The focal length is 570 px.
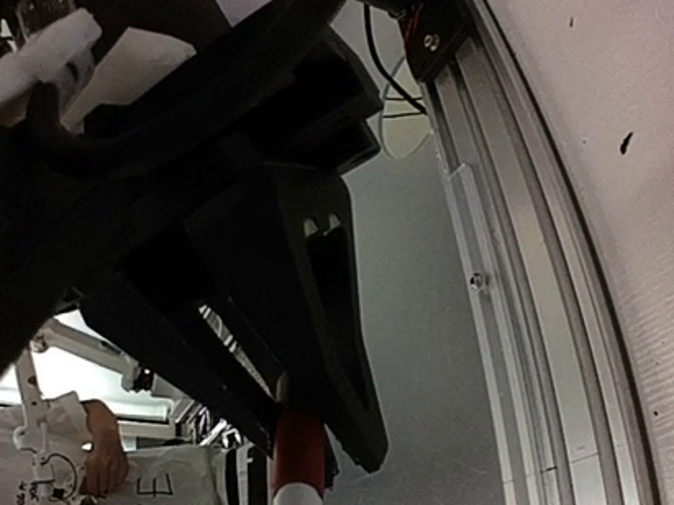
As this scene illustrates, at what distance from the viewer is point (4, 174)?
0.186 ft

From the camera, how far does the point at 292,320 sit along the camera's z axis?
0.117 metres

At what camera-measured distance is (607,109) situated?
283 mm

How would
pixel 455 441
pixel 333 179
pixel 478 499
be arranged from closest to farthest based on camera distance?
pixel 333 179, pixel 478 499, pixel 455 441

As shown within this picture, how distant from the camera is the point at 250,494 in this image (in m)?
0.621

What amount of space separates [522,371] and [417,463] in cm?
11.7

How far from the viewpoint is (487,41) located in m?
0.376

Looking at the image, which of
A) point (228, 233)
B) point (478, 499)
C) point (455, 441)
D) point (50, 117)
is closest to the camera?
point (50, 117)

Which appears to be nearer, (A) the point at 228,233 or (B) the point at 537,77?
(A) the point at 228,233

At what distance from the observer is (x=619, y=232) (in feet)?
0.875

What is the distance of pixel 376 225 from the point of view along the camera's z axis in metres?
0.483

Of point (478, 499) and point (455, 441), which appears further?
point (455, 441)

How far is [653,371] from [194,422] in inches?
36.86

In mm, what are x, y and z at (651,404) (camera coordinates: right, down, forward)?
(148, 67, 229)

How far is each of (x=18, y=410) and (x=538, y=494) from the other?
966 mm

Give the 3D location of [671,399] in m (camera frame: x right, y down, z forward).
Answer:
(0.152, 0.063, 0.220)

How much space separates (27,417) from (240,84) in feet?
3.324

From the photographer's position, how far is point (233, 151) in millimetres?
112

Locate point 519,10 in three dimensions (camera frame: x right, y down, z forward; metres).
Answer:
(0.129, -0.172, 0.364)

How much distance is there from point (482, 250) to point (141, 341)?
0.854 feet

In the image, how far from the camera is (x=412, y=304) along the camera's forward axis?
0.414m

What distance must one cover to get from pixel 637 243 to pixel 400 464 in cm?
23.0
